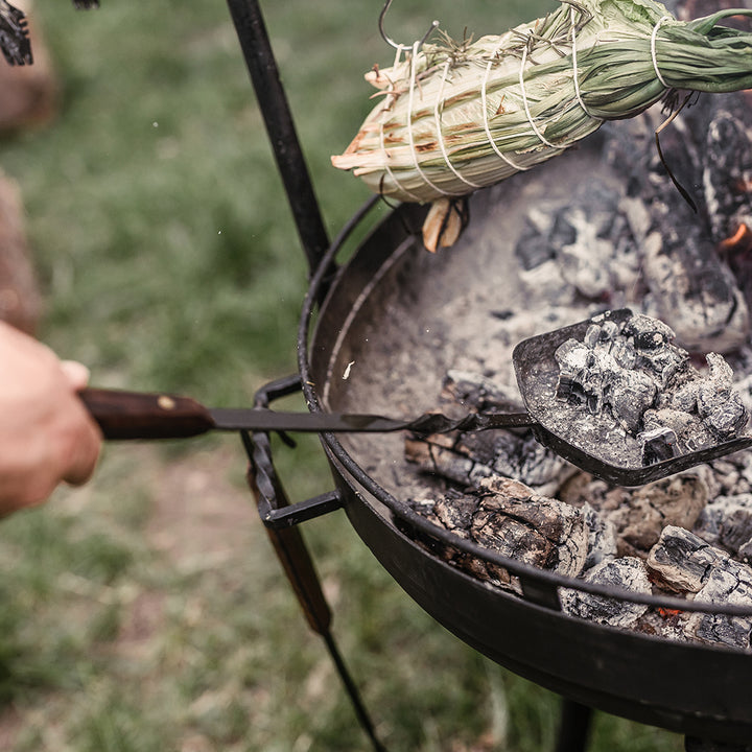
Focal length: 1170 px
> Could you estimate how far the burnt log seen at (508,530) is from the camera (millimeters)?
898
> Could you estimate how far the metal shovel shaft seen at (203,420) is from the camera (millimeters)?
760
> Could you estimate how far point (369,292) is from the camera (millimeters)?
1116
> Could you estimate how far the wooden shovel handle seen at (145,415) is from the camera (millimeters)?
739
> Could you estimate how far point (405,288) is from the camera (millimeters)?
1150
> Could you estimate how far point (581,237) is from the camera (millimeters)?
1141
